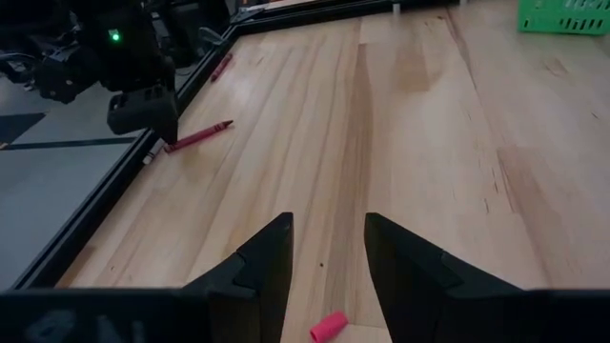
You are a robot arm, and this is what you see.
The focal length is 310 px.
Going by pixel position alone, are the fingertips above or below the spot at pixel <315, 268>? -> above
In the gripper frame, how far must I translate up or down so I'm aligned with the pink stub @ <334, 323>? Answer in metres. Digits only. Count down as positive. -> 0.102
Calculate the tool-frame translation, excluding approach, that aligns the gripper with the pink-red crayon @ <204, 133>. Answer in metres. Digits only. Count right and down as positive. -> [-0.144, 0.032]
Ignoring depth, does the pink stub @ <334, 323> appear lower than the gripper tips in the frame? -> yes
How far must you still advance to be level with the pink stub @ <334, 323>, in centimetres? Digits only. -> 5.7
